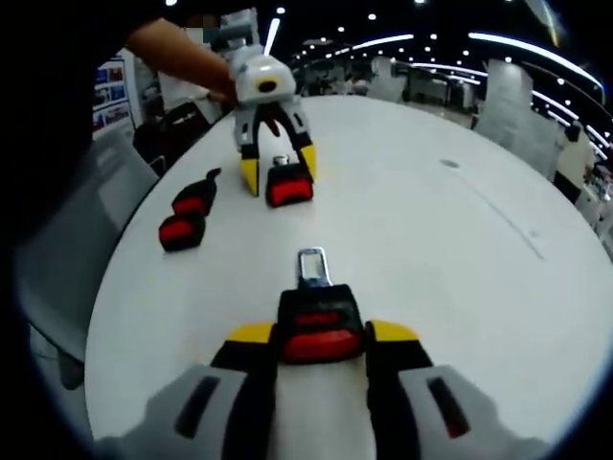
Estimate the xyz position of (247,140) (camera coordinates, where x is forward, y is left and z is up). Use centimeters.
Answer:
(22.9, 8.6, 12.0)

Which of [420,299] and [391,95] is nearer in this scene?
[420,299]

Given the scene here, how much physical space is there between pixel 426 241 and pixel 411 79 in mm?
6346

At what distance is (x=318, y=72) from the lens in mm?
4495

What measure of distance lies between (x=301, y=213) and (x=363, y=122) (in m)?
0.509

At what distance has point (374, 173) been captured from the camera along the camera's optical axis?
0.908ft

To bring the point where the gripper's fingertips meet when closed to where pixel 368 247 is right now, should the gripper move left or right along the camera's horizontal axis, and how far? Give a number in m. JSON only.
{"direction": "right", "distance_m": 0.044}

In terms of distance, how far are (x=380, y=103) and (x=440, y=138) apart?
0.728 meters

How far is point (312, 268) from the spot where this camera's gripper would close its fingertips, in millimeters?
46

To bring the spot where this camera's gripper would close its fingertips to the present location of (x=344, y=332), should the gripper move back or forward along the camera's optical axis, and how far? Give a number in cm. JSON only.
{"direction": "back", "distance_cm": 3.0}

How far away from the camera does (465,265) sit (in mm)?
148

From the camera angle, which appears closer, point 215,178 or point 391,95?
point 215,178

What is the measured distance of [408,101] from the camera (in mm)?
4444

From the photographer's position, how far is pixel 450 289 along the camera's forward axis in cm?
13.3

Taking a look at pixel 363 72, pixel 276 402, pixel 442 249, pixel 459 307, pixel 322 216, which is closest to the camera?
pixel 276 402

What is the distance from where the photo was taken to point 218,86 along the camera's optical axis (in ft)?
0.774

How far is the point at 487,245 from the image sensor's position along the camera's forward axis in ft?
0.528

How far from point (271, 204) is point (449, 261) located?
19.4 centimetres

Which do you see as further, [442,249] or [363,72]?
[363,72]

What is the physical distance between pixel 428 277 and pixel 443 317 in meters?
0.038

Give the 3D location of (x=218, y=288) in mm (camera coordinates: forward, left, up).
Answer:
(150, 80, -45)

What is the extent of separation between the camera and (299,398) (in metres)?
0.090

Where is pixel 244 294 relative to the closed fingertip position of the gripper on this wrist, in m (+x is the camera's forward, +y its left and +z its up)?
(0.021, 0.059, 0.015)

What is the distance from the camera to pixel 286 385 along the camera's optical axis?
0.096 m

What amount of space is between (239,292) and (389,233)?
0.145m

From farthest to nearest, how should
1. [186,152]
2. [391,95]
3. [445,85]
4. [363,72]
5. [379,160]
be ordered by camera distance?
[363,72], [445,85], [391,95], [186,152], [379,160]

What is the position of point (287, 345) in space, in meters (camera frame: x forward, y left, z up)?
(0.093, 0.014, -0.058)
